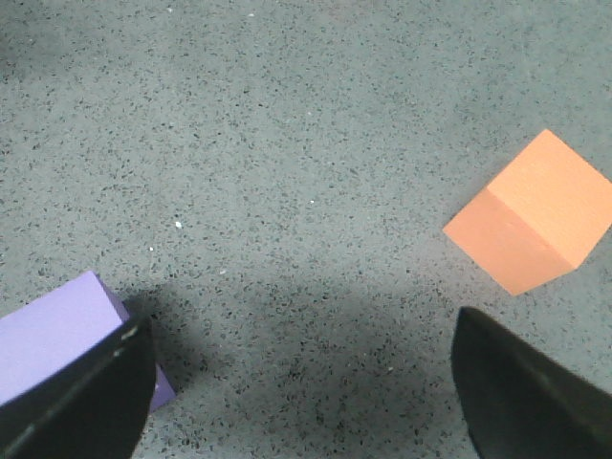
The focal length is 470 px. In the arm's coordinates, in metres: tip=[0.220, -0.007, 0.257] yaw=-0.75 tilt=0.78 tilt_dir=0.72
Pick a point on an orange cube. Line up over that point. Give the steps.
Orange cube: at (532, 214)
Spot straight below the gripper: (286, 392)
Error right in the image ~ 0.126 m
Error up in the image ~ 0.082 m
Image right, in the arm's axes = (cos(yaw), sin(yaw)) = (cos(-0.75), sin(-0.75)) = (0.732, -0.682)
Image up, in the arm's axes = (-sin(yaw), cos(yaw)) = (0.682, 0.732)
Move = error right * image right + error up * image up = 0.126 * (0.732, -0.682) + 0.082 * (0.682, 0.732) = (0.148, -0.026) m
Goal = tip + move = (0.220, -0.007) + (0.148, -0.026) = (0.368, -0.033) m
Distance to move = sqrt(0.148**2 + (-0.026)**2) = 0.150 m
Already lined up (within 0.02 m)? 0.150 >= 0.02, so no
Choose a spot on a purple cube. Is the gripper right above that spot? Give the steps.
Purple cube: at (49, 350)
Spot straight below the gripper: (286, 392)
Error right in the image ~ -0.099 m
Error up in the image ~ 0.012 m
Image right, in the arm's axes = (cos(yaw), sin(yaw)) = (cos(-0.75), sin(-0.75)) = (0.732, -0.682)
Image up, in the arm's axes = (-sin(yaw), cos(yaw)) = (0.682, 0.732)
Move = error right * image right + error up * image up = -0.099 * (0.732, -0.682) + 0.012 * (0.682, 0.732) = (-0.064, 0.076) m
Goal = tip + move = (0.220, -0.007) + (-0.064, 0.076) = (0.156, 0.069) m
Distance to move = sqrt((-0.064)**2 + 0.076**2) = 0.099 m
Lined up (within 0.02 m)? 0.099 >= 0.02, so no
